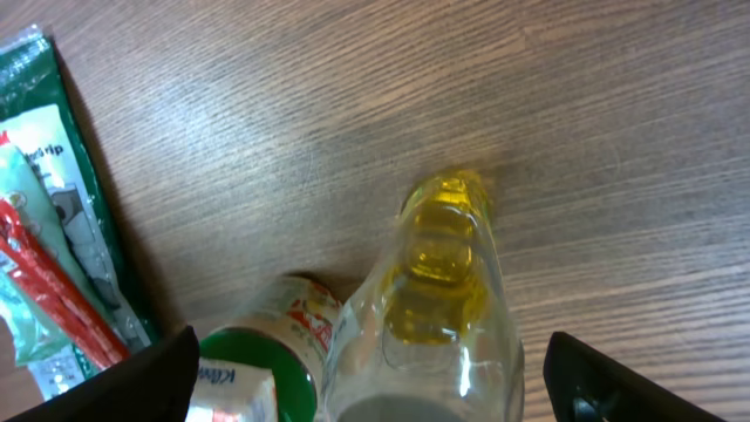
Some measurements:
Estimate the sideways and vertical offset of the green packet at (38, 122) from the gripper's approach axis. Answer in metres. Move 0.205m to the left and 0.025m up.
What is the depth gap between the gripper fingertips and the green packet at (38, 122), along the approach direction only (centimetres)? Approximately 15.8cm.
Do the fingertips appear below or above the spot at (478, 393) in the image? The fingertips appear above the spot at (478, 393) in the image.
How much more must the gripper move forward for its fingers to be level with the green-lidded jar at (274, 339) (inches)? About 2.4in, forward only.
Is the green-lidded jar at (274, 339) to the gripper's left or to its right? Looks like left.
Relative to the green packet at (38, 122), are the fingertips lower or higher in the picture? In the picture, the fingertips appear lower than the green packet at (38, 122).
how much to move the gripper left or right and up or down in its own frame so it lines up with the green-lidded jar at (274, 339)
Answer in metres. It's 0.044m to the left and 0.053m down.
